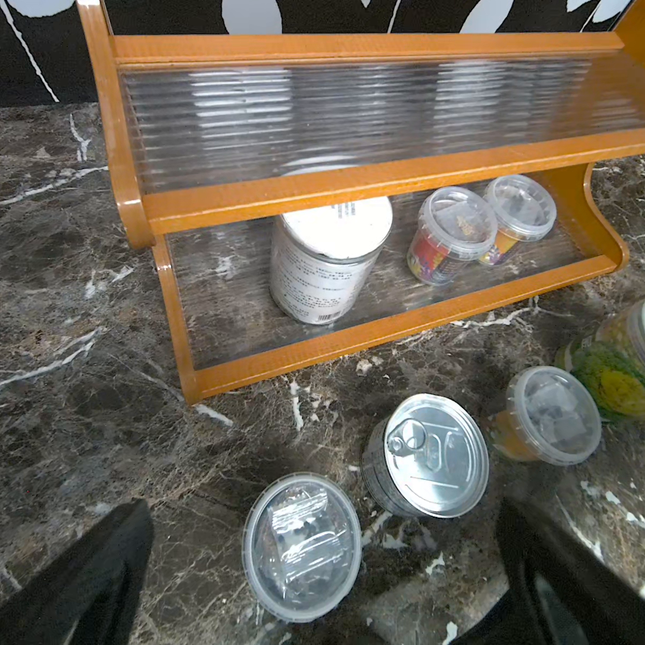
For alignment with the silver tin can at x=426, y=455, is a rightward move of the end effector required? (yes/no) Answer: yes
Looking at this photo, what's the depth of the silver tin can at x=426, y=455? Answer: ~25cm
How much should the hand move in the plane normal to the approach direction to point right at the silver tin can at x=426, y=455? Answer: 7cm to the right / 10cm down
